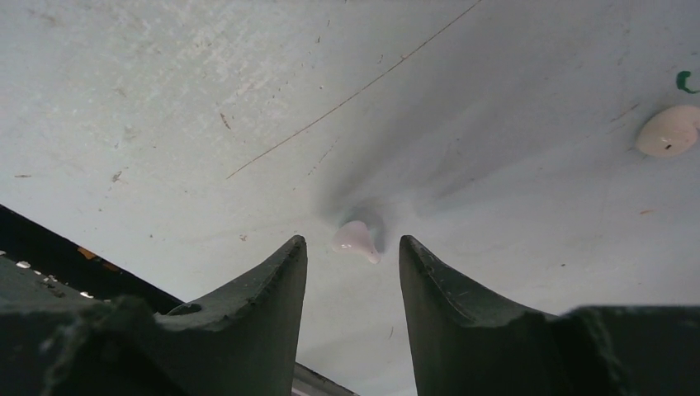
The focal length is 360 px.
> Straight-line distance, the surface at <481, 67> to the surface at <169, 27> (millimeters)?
approx. 100 millimeters
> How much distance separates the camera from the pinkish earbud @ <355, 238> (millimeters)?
approx. 156 millimeters
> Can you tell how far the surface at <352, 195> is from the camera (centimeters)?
approx. 15.3 centimeters
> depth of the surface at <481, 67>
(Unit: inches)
approx. 4.6 inches
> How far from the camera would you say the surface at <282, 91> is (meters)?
approx. 0.123 meters
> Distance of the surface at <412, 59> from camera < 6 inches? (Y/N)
Y
